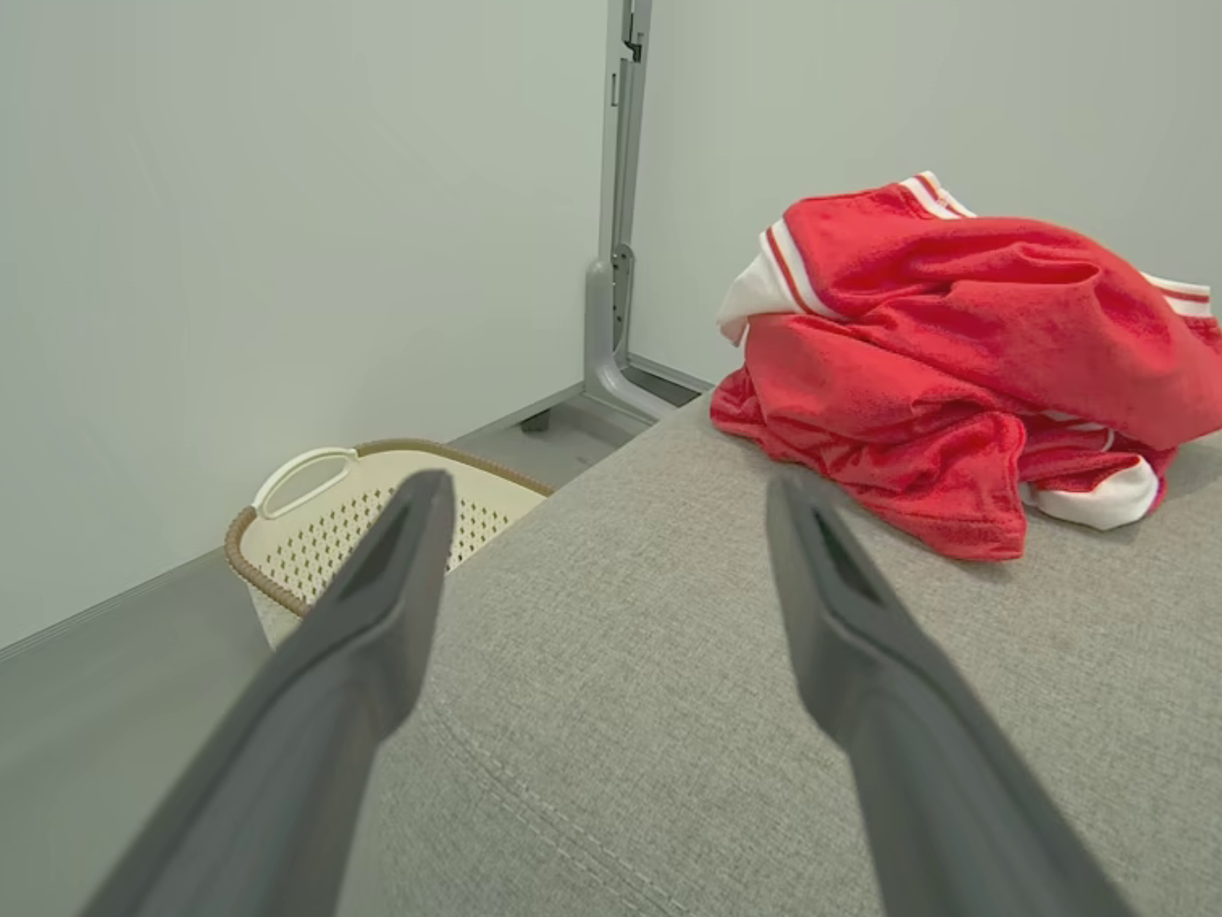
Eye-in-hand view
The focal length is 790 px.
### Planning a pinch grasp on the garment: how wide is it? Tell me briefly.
From the image, the width of the garment is estimated at 142mm.

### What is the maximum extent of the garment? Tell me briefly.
Judging from the image, the garment is about 213mm long.

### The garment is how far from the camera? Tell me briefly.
From the lens, the garment is about 313mm away.

